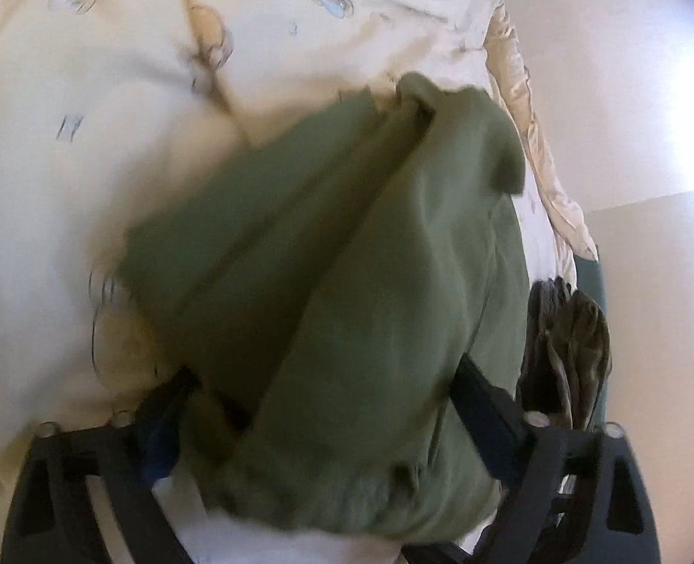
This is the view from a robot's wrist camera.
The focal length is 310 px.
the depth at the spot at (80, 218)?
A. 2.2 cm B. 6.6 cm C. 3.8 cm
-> B
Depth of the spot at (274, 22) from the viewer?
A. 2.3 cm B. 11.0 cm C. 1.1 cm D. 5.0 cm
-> B
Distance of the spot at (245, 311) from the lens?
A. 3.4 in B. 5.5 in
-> A
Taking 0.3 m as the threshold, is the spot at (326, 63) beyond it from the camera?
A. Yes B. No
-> B
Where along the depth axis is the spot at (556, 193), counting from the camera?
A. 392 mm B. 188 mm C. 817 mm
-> C
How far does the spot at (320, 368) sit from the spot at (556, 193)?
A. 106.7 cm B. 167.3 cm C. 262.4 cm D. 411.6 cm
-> A
